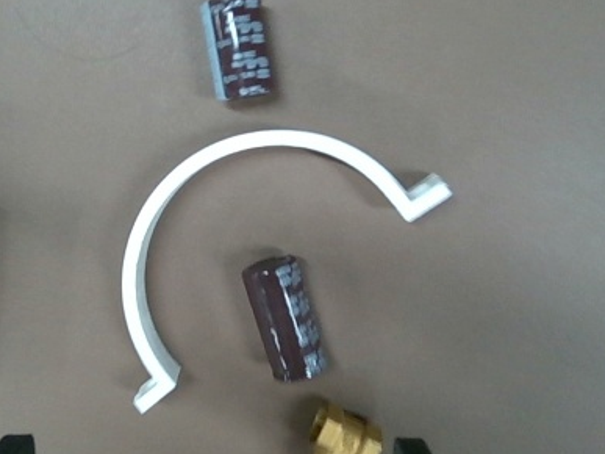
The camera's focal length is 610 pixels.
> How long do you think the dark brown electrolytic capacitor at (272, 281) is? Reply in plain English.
About 6.6 cm.
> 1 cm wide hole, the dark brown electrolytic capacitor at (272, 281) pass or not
no
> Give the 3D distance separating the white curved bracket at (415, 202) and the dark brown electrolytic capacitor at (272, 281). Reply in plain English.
Roughly 8.0 cm in a straight line.
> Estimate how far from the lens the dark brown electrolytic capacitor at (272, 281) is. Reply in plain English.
Close to 30.7 cm.
